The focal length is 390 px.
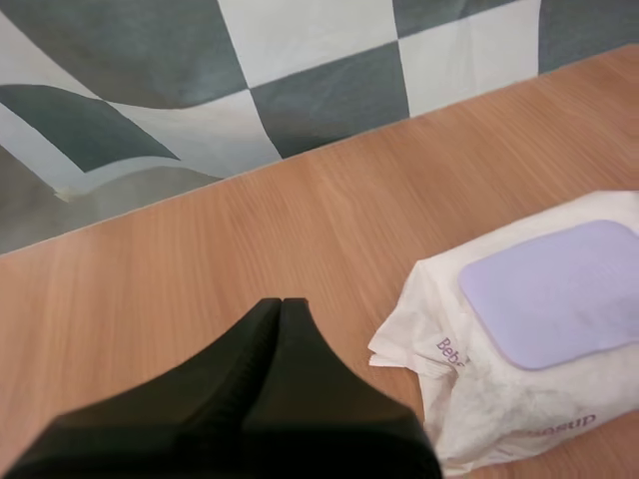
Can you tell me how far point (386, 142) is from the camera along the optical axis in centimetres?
40.8

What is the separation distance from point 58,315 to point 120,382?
0.331ft

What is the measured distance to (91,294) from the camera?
1.144 feet

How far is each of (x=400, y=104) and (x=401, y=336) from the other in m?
0.268

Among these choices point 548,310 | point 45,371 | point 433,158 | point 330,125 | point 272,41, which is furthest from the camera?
point 330,125

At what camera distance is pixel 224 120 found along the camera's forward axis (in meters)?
0.386

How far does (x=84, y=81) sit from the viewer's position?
0.341 meters

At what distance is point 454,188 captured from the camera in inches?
14.05

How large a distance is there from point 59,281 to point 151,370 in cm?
14.7

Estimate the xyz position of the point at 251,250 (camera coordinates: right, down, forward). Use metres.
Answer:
(-0.068, 0.012, 0.351)

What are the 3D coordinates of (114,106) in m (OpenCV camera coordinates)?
(-0.200, -0.124, 0.362)

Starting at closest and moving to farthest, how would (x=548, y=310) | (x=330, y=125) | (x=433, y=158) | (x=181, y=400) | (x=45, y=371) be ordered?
(x=181, y=400)
(x=548, y=310)
(x=45, y=371)
(x=433, y=158)
(x=330, y=125)

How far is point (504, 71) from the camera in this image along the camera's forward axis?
423 millimetres

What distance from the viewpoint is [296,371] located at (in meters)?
0.078

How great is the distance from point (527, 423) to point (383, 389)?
98 millimetres

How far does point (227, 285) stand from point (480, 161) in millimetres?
262

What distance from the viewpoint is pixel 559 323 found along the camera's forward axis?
0.195m

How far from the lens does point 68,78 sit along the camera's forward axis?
1.103ft

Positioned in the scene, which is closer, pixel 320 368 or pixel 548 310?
pixel 320 368

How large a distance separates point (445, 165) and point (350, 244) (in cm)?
12.7

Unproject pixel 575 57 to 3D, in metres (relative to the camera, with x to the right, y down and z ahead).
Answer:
(0.281, -0.204, 0.434)

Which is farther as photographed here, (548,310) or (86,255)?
(86,255)

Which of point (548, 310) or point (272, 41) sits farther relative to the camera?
point (272, 41)
